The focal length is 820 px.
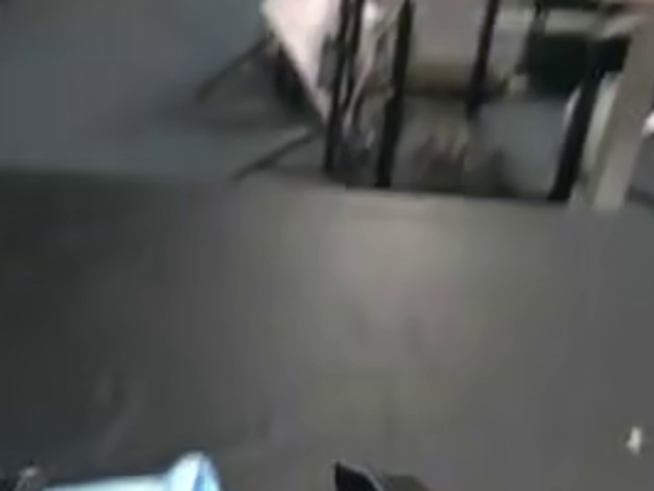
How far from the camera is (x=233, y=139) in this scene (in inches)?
115.86

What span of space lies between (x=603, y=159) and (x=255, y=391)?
4.605 feet

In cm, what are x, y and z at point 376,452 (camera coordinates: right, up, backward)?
(2.0, -8.9, -35.6)

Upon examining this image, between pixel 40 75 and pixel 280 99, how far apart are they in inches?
42.25

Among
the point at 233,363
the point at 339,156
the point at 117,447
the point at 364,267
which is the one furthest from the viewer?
the point at 339,156

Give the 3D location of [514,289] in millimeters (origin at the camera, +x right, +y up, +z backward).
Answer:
(102, -26, -490)

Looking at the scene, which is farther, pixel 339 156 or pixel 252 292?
pixel 339 156

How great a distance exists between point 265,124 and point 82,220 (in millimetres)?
2618

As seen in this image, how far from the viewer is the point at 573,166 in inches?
92.80

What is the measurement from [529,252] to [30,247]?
306 mm

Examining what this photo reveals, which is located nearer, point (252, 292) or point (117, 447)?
point (117, 447)

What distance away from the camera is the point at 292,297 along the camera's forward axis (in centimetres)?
46.0

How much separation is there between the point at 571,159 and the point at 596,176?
68.5 centimetres

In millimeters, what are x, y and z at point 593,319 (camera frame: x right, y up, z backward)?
(138, -41, -471)

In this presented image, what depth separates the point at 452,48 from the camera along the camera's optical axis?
146.42 inches

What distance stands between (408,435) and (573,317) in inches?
5.78

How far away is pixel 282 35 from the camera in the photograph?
3.08m

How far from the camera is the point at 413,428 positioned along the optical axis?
1.227 ft

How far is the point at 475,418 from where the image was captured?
1.262 feet

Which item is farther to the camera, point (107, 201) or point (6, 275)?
point (107, 201)

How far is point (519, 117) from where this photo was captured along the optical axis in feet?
11.09

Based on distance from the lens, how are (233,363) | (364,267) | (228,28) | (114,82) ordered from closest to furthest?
(233,363), (364,267), (114,82), (228,28)

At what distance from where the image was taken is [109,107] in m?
3.17
